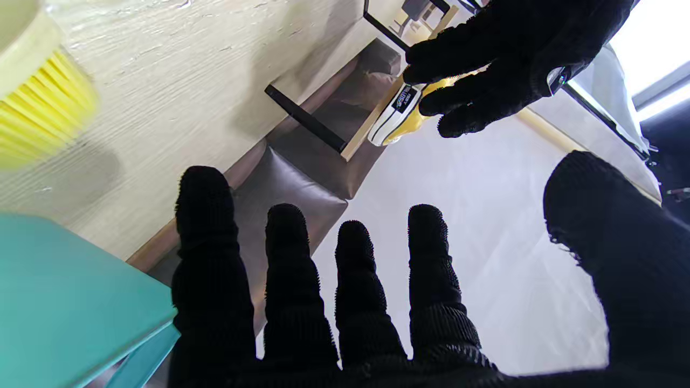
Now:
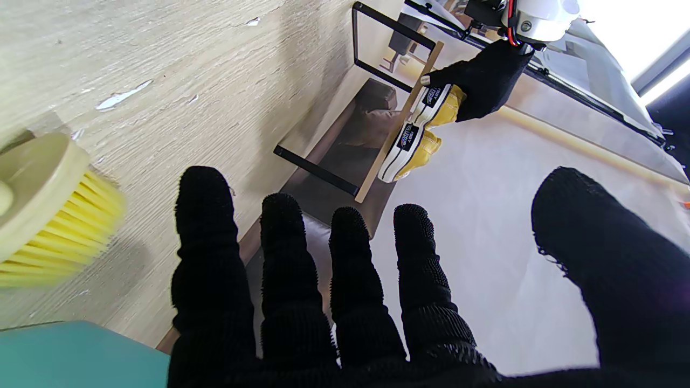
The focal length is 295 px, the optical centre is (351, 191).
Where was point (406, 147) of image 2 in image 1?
[401, 109]
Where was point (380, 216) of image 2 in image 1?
[364, 177]
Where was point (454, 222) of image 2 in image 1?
[433, 196]
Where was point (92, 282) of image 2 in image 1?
[57, 180]
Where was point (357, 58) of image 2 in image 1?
[366, 11]
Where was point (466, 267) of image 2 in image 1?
hidden
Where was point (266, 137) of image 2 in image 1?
[259, 72]
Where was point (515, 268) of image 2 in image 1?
[481, 249]
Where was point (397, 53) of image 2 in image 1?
[409, 17]
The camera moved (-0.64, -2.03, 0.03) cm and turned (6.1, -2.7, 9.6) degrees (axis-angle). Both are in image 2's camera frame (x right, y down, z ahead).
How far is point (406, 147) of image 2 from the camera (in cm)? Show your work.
Same point in image 1: (401, 109)
Lens distortion: small
Corrected for the turn = (401, 109) rotated by (-6.1, 2.7, -9.6) degrees = (402, 133)
Parallax in y = 133 - 147 = -14 px
Pixels from centre = 133 - 191 = -58 px
Depth = (focal length · move down - pixels from centre · move ahead) / parallax = (295 · (-2.03) - (-58) · 0.03) / (-14) = (-598.85 - (-1.74)) / (-14) = -597.11 / (-14) = 42.7 cm
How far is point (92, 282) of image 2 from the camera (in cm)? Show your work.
Same point in image 1: (57, 180)
Lens distortion: small
Corrected for the turn = (57, 180) rotated by (-6.1, 2.7, -9.6) degrees = (85, 258)
Parallax in y = 258 - 282 = -24 px
Pixels from centre = 258 - 191 = 67 px
Depth = (focal length · move down - pixels from centre · move ahead) / parallax = (295 · (-2.03) - 67 · 0.03) / (-24) = (-598.85 - 2.01) / (-24) = -600.86 / (-24) = 25.0 cm
